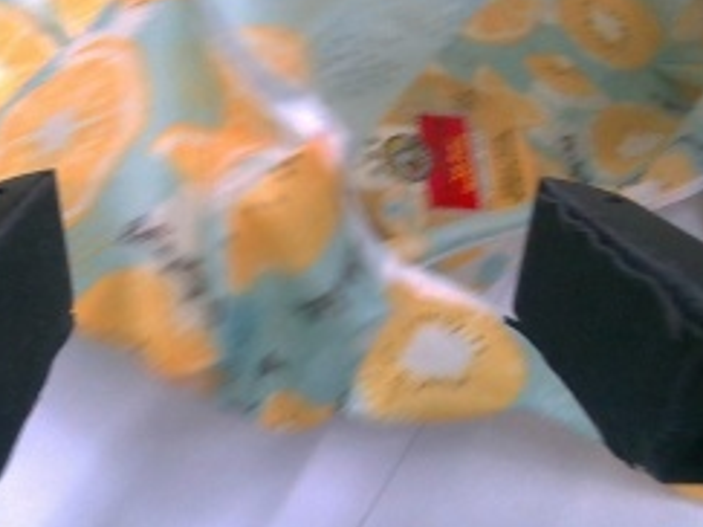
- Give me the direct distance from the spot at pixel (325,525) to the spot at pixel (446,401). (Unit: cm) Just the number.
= 5.4
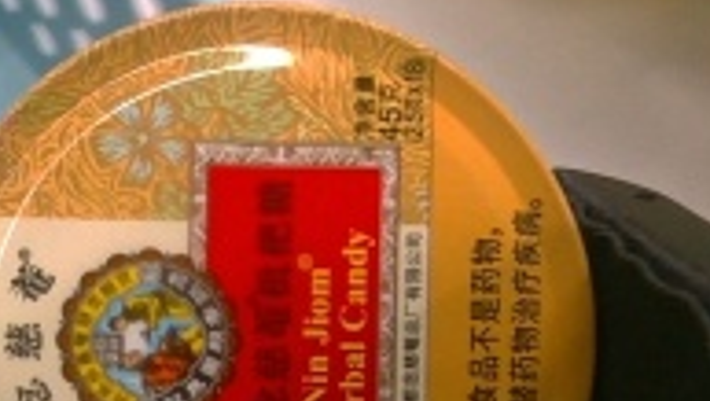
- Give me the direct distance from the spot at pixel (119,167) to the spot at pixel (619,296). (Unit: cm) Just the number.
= 4.9
